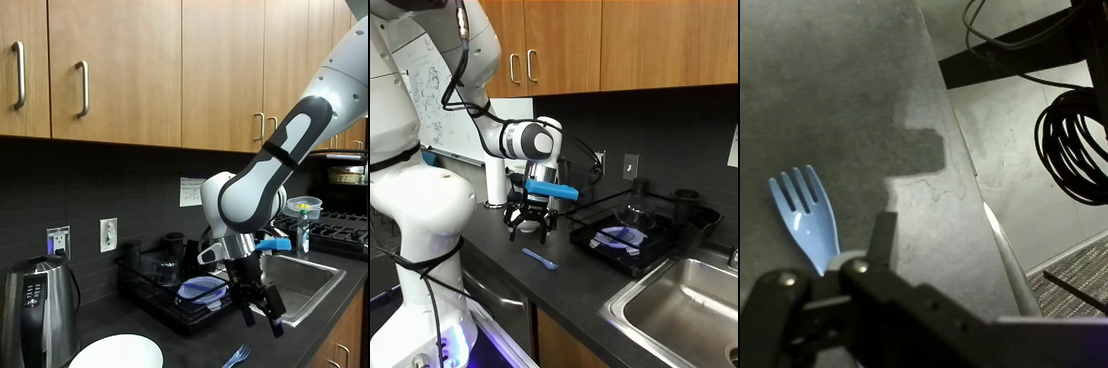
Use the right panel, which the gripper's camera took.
the glossy light-blue four-tined fork near x=813, y=227 / the surface at x=1070, y=53 distance: 406 millimetres
the glossy light-blue four-tined fork near x=813, y=227 camera distance: 241 millimetres
far object the surface at x=762, y=95 vs the surface at x=1070, y=53: The surface at x=1070, y=53
distance from the surface at x=950, y=335 to the surface at x=762, y=95: 191 millimetres
